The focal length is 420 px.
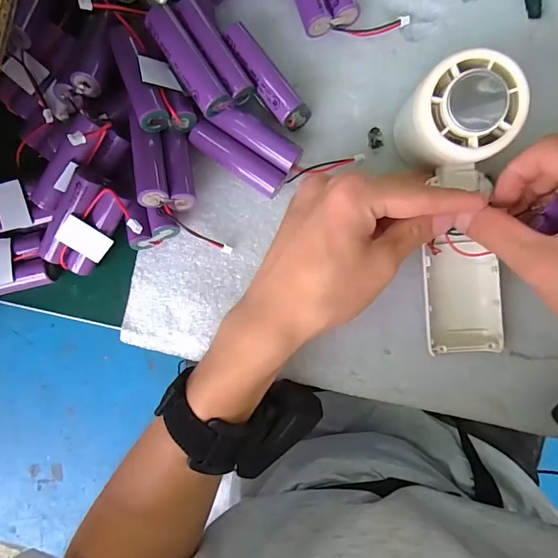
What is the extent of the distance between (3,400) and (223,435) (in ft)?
3.444

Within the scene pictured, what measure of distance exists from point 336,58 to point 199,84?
0.100 m

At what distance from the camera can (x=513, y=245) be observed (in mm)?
223

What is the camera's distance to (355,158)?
0.908 feet

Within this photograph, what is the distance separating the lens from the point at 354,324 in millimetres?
269

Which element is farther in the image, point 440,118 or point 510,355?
point 510,355

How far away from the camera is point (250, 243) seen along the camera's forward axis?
0.276 metres

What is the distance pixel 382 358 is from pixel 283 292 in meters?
0.096

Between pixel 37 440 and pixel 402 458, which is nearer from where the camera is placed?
pixel 402 458

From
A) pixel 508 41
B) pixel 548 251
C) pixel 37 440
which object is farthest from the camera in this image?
pixel 37 440

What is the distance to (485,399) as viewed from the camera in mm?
264

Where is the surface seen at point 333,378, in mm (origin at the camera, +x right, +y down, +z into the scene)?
(34, 63, 266)

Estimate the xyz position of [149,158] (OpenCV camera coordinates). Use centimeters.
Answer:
(-7.8, -7.2, 24.7)

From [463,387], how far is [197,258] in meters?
0.187

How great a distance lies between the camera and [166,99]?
0.242m

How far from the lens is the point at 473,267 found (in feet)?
0.864

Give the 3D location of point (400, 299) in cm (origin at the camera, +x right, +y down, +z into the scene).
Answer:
(7.6, 1.3, 27.0)

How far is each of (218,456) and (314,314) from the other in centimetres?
9.8

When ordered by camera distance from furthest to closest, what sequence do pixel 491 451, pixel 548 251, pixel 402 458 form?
pixel 491 451 → pixel 402 458 → pixel 548 251

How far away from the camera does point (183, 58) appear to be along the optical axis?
0.240 metres

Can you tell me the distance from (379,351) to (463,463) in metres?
0.190

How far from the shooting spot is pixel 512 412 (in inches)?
10.34

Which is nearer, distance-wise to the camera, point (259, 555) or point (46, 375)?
point (259, 555)
